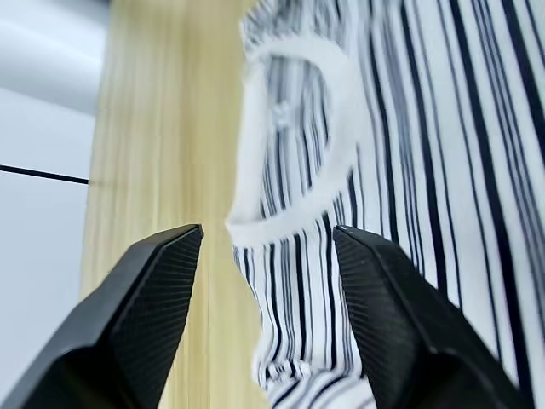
Is it the spot at pixel (471, 281) or the spot at pixel (76, 314) that's closer to the camera? Answer: the spot at pixel (76, 314)
Estimate depth: the spot at pixel (454, 234). Use cm. Answer: 11.0 cm
Tell me the distance from the viewpoint to the spot at pixel (459, 279). Use cm. Answer: 10.7 cm
How far off is the spot at pixel (508, 229) from whoever took this picture in cm? Answer: 9.7 cm
camera to the spot at pixel (183, 267) distance pls
Use cm. Answer: 8.1 cm
How far is the spot at pixel (459, 279) from the spot at pixel (76, 314) in cm? Answer: 12.9 cm
Need depth of the spot at pixel (261, 258) from the camera. Use cm. Answer: 20.0 cm
